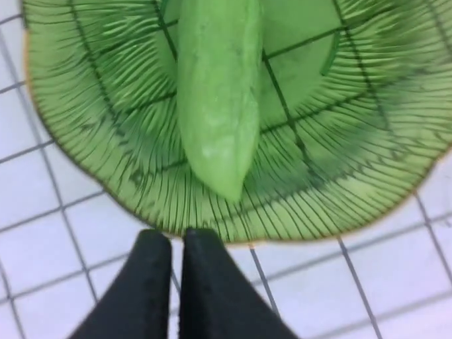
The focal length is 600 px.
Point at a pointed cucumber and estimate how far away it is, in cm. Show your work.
Location: (220, 23)
Opposite edges: (177, 80), (259, 82)
Size in pixels = √((259 − 177)² + (82 − 80)²) = 82 px
True size ≈ 4.2 cm
Depth = focal length × true size / size in pixels = 600 × 4.2 / 82 = 30.7 cm
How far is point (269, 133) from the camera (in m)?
0.34
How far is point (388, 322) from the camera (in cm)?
32.9
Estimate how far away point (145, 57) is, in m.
0.35
